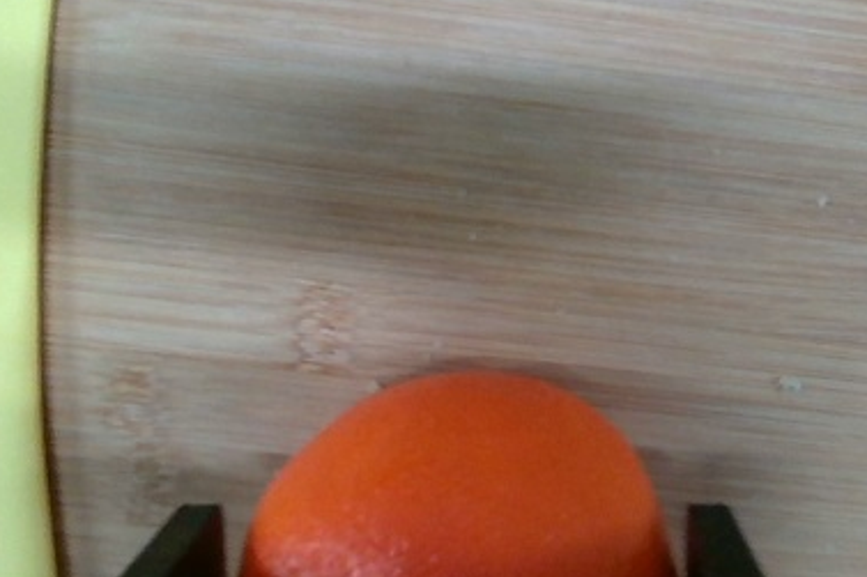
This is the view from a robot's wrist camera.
Would a robot that believes the orange @ (444, 566) is further right than the yellow knife @ (1, 256) in this view be mistaken?
Answer: No.
If this photo were flipped horizontally, left to right, would the yellow knife @ (1, 256) be on the left or right side of the orange @ (444, 566)?
Answer: Right.
